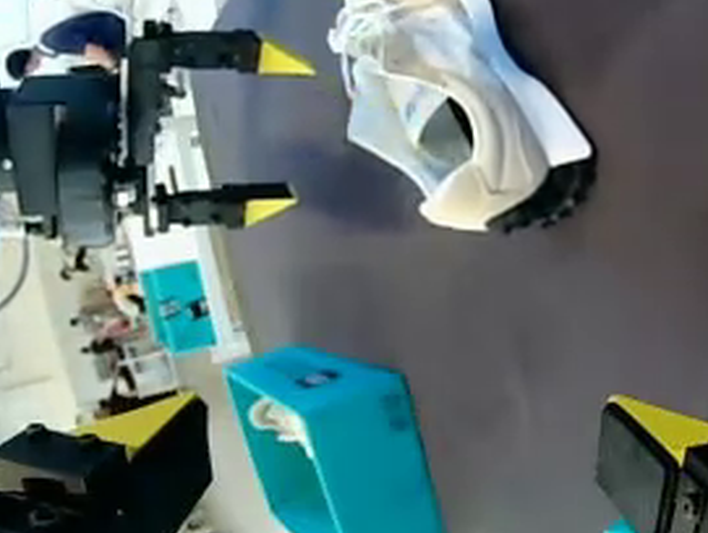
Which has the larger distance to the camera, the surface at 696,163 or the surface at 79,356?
The surface at 79,356 is deeper.
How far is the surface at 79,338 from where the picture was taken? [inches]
It's roughly 269.4 inches from the lens.
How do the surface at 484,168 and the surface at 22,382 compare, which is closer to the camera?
The surface at 484,168 sits closer.
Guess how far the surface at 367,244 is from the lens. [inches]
Somewhere near 26.2 inches.
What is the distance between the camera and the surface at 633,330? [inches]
I'd say 14.2 inches.
